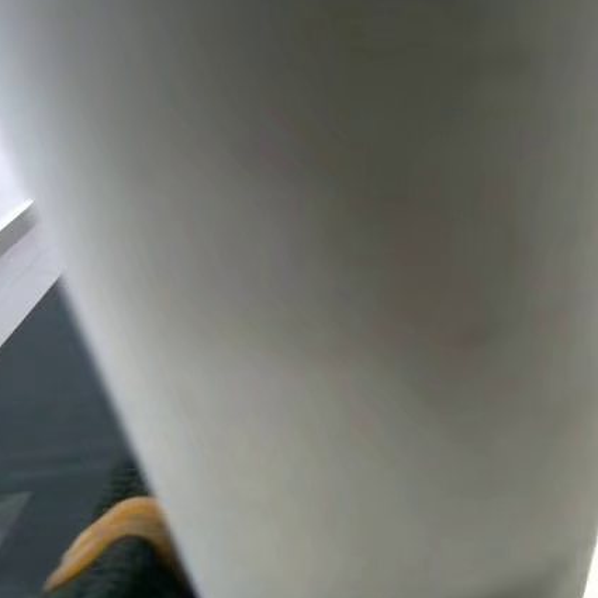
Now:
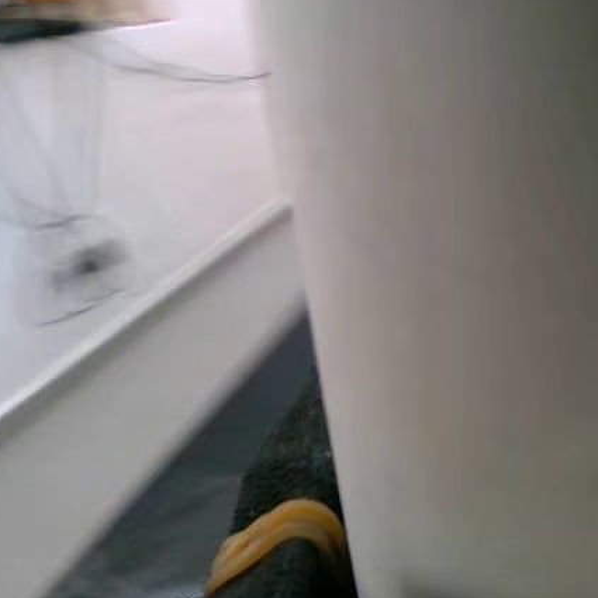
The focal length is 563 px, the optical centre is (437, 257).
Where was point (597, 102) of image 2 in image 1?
out of view
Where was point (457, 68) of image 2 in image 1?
out of view
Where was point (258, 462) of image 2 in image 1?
on the gripper
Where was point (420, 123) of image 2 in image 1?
out of view
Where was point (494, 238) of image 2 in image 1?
out of view
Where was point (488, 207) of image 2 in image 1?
out of view
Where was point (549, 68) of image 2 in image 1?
out of view
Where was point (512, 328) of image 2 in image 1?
out of view
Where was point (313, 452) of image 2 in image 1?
on the gripper
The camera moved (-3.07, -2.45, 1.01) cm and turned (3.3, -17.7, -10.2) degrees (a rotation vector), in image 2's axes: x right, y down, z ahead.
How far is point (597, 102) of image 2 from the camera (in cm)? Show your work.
In image 1: out of view, so can't triangulate
Estimated depth ~ 3.7 cm
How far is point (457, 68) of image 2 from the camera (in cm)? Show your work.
In image 1: out of view, so can't triangulate
Estimated depth ~ 3.9 cm
